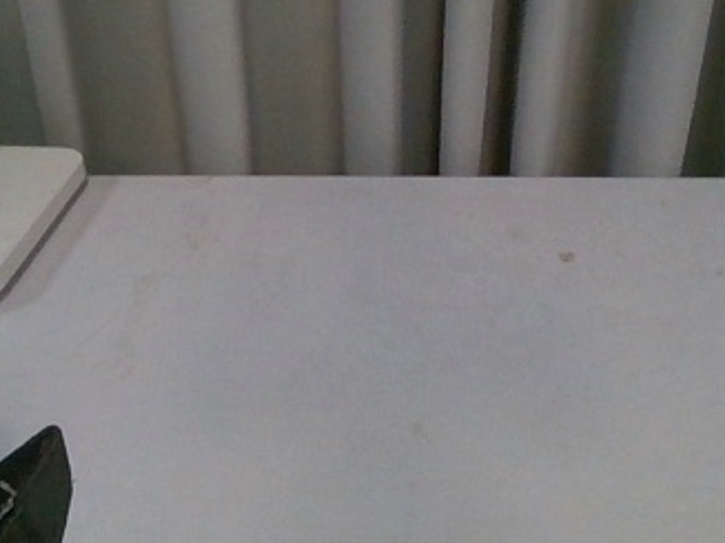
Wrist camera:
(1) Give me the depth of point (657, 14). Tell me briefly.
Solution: Point (657, 14) lies at roughly 51.3cm from the camera.
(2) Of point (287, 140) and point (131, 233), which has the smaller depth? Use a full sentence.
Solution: Measured from the camera, the closer of point (287, 140) and point (131, 233) is point (131, 233).
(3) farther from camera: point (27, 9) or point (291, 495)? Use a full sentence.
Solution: Looking at point (27, 9) and point (291, 495), the one further back is point (27, 9).
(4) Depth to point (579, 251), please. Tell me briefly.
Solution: In camera coordinates, point (579, 251) has a depth of 46.1cm.
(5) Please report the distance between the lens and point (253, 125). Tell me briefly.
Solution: The image puts point (253, 125) at a depth of 59.2cm.
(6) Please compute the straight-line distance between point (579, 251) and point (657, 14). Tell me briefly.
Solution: Measured point to point, point (579, 251) and point (657, 14) are 16.0cm apart.
